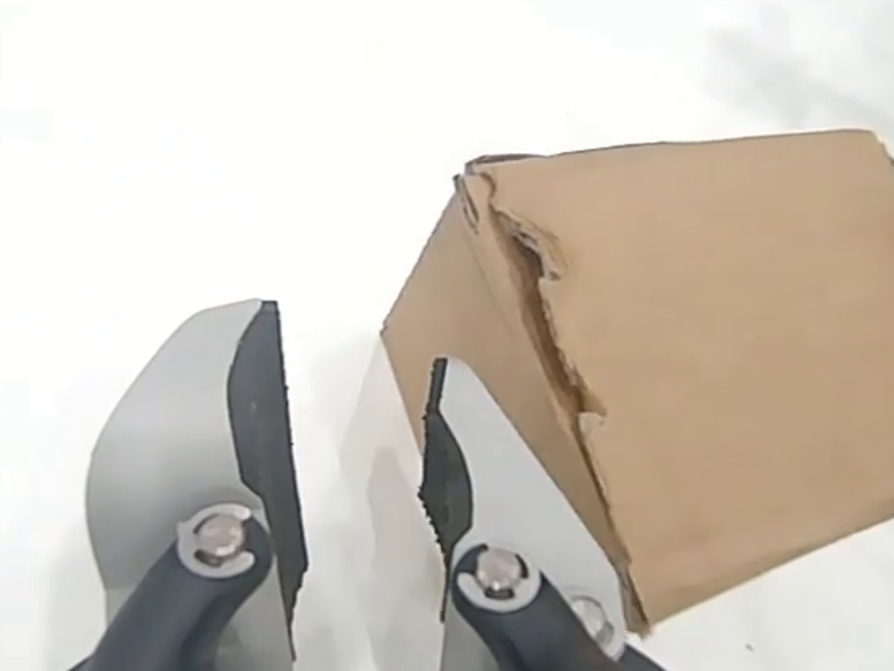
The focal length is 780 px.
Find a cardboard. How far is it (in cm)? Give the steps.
Pixel: (721, 345)
Opposite edges: (593, 151), (784, 562)
Size in pixels = sqrt((784 - 593)^2 + (562 - 151)^2) = 453 px
True size: about 7.7 cm
Distance = focal length * true size / size in pixels = 780 * 7.7 / 453 = 13.3 cm
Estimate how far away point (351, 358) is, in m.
0.206
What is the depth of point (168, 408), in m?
0.094
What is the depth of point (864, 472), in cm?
12.7
